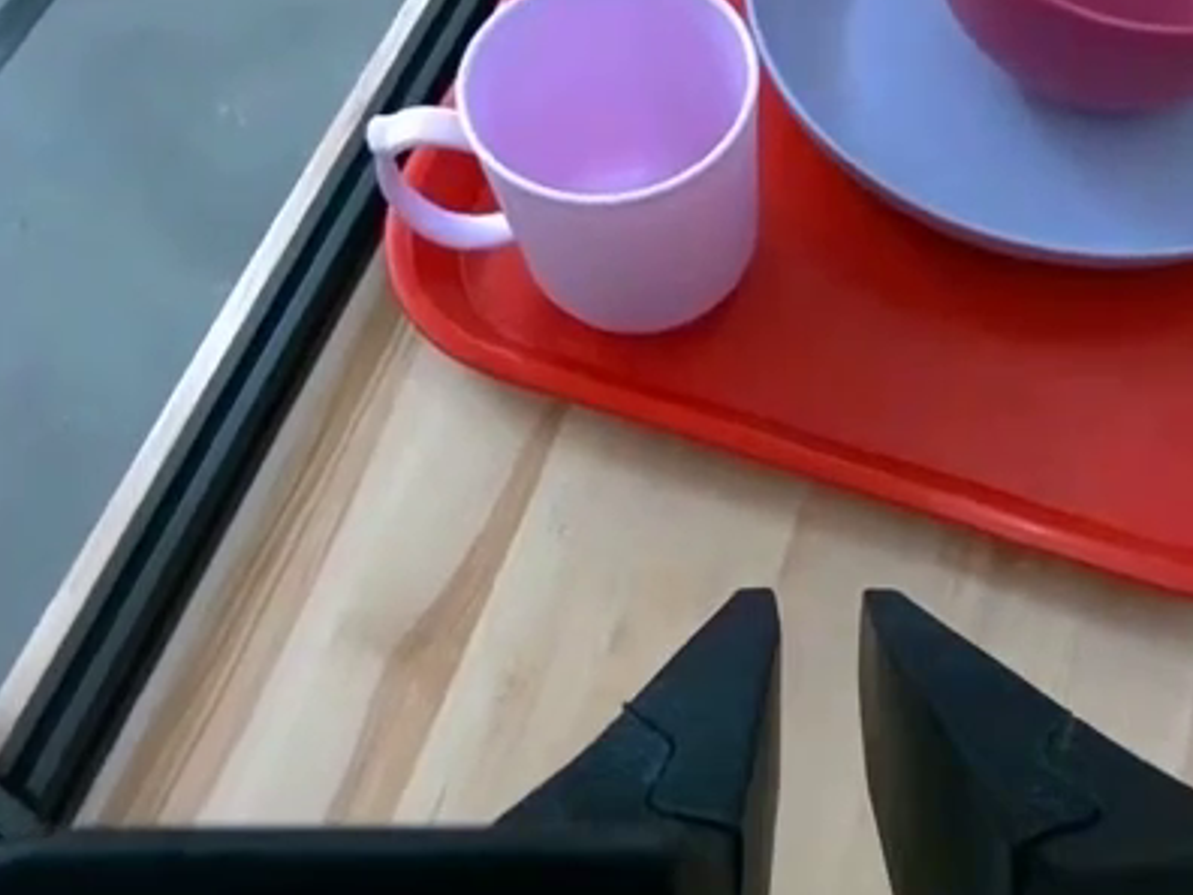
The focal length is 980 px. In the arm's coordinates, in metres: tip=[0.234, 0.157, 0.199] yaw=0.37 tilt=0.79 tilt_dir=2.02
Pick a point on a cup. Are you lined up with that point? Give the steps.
Cup: pixel (610, 70)
Spot straight below the gripper: (836, 822)
Gap right in the picture ~ -0.062 m
Gap up in the picture ~ 0.220 m
Picture right, in the arm's axes = (cos(yaw), sin(yaw)) = (cos(0.37), sin(0.37)) = (0.932, 0.362)
Picture up, in the arm's axes = (-sin(yaw), cos(yaw)) = (-0.362, 0.932)
Move = gap right * picture right + gap up * picture up = -0.062 * (0.932, 0.362) + 0.220 * (-0.362, 0.932) = (-0.137, 0.183) m
New position = tip + move = (0.234, 0.157) + (-0.137, 0.183) = (0.097, 0.340) m
Distance to move = sqrt((-0.137)**2 + 0.183**2) = 0.229 m
Lined up (within 0.02 m)? 0.229 >= 0.02, so no
